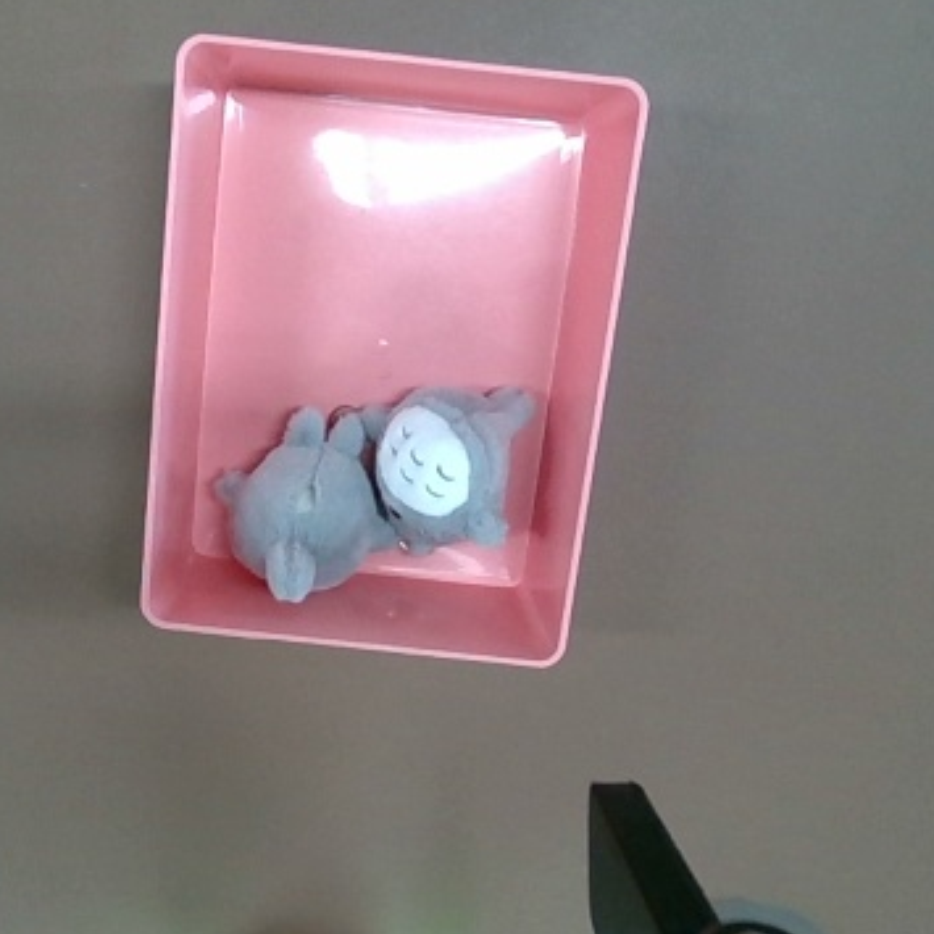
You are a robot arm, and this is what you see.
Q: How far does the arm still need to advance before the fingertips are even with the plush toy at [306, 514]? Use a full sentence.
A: Moving straight along its axis, the tool tip reaches the level of the plush toy at [306, 514] after 42.9 cm.
